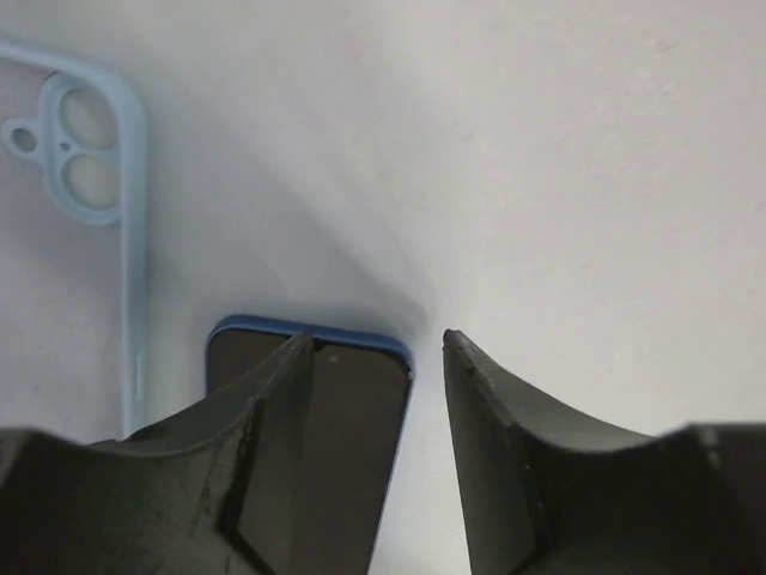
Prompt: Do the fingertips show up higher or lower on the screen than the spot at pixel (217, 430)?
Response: higher

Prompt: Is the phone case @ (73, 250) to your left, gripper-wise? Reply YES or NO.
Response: YES

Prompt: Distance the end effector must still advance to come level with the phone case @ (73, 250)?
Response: 2cm

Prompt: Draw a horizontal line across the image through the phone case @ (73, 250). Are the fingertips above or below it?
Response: below

